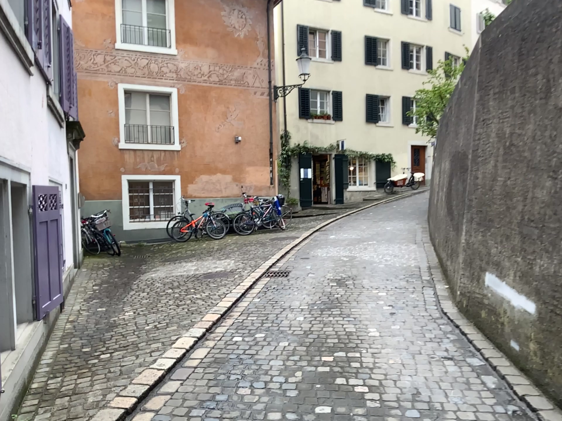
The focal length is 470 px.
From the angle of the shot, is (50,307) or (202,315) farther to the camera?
(202,315)

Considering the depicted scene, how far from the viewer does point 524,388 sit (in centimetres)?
304

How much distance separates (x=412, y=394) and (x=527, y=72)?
2638 millimetres

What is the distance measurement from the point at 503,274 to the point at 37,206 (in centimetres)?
384

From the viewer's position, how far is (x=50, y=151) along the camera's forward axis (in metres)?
4.47

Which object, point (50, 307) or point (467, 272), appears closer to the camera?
point (50, 307)

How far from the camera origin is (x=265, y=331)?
4270mm

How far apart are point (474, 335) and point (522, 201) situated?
1232 mm

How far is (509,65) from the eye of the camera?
13.4ft

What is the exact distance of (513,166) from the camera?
3.80m

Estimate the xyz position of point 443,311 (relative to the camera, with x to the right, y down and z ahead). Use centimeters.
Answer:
(169, 102, 471)

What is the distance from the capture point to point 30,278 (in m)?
3.68

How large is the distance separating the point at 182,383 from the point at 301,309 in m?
1.98

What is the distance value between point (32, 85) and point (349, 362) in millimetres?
3349

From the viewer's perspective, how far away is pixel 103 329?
4547 mm

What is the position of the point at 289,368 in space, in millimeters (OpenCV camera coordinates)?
(99, 1160, 3426)

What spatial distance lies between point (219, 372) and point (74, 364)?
1151mm

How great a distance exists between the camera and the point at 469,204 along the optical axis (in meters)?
4.89

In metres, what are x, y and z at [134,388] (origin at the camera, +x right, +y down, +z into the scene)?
(-0.95, 1.18, 3.09)

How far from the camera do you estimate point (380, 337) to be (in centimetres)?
401
